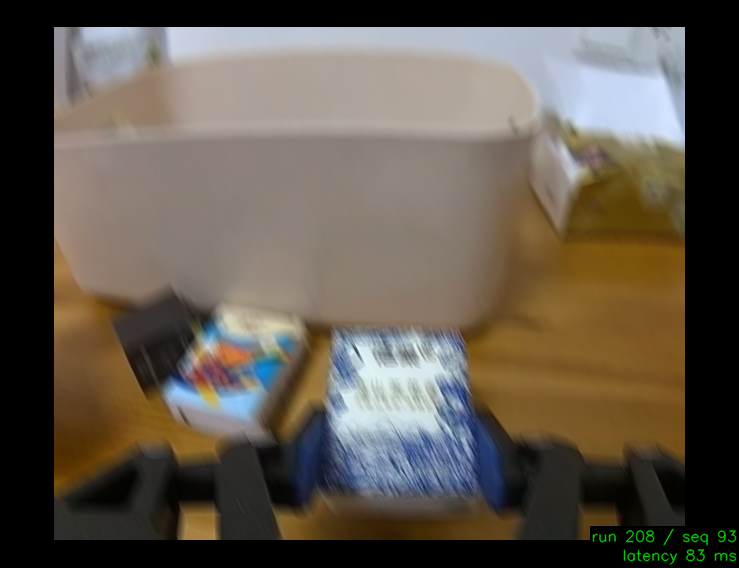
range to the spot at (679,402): 218 millimeters.
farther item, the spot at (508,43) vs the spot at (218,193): The spot at (508,43).
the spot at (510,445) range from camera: 101 millimeters.
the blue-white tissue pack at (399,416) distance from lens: 133 millimeters.
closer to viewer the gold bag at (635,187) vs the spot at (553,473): The spot at (553,473).
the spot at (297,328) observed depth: 241 millimeters.
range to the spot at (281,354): 226 millimeters.
